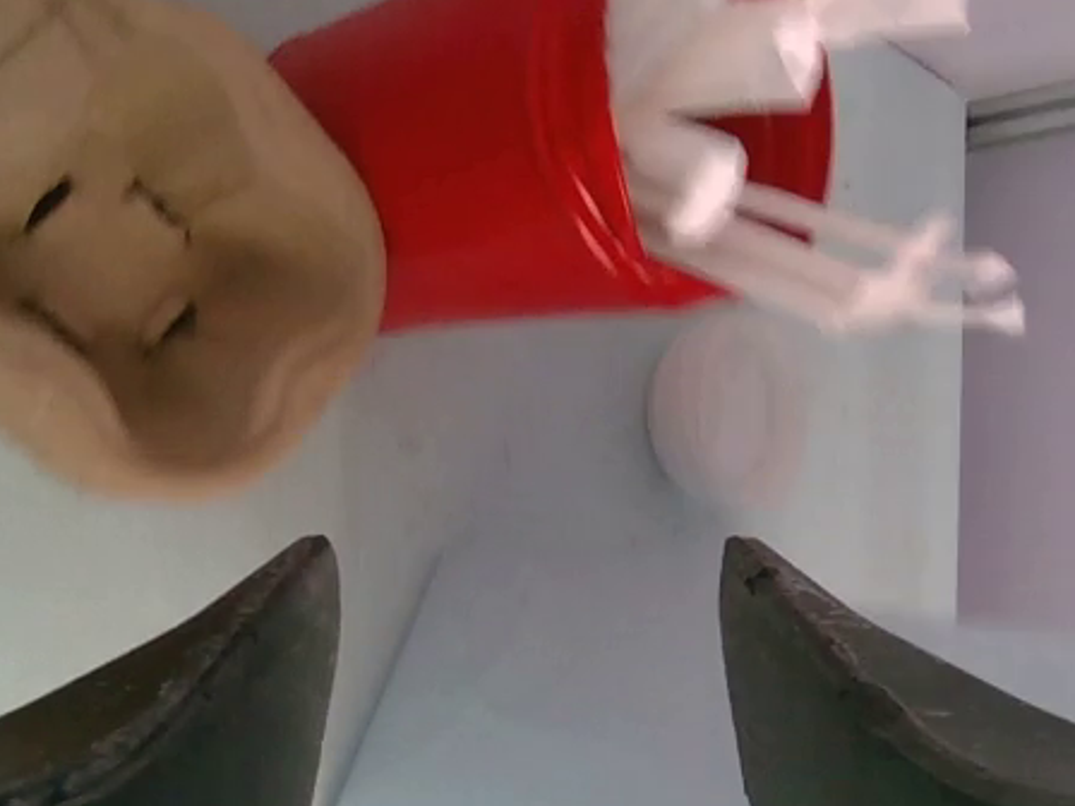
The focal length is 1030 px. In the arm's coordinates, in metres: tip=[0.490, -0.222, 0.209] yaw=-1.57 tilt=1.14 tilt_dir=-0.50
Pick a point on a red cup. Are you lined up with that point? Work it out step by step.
Red cup: at (452, 85)
Where the gripper would land if lowered straight down: (28, 528)
Offset right in the picture ≈ 0.059 m
Offset up in the picture ≈ 0.110 m
Picture right, in the arm's axes = (cos(yaw), sin(yaw)) = (cos(-1.57), sin(-1.57)) = (0.001, -1.000)
Picture up, in the arm's axes = (-sin(yaw), cos(yaw)) = (1.000, 0.001)
Move = offset right × picture right + offset up × picture up = 0.059 × (0.001, -1.000) + 0.110 × (1.000, 0.001) = (0.110, -0.059) m
Target = tip + move = (0.490, -0.222) + (0.110, -0.059) = (0.600, -0.281) m
Distance to move = √(0.110² + (-0.059)²) = 0.125 m
Lined up (within 0.02 m)? 0.125 ≥ 0.02, so no
